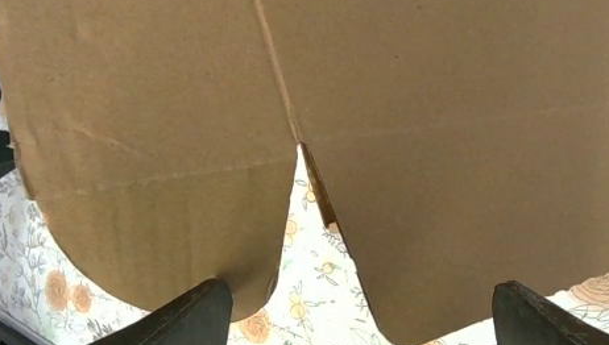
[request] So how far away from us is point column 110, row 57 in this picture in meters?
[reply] 0.134
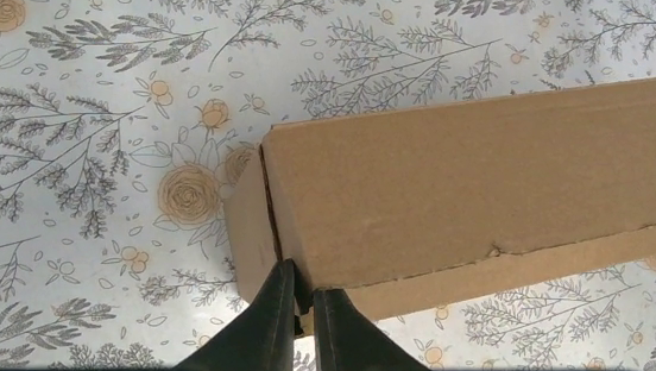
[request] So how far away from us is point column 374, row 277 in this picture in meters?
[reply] 0.137
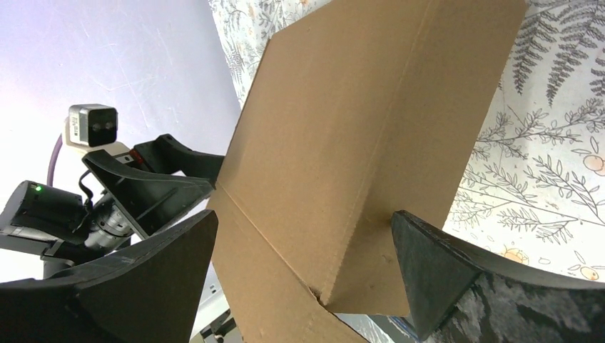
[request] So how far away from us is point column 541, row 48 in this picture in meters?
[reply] 0.173
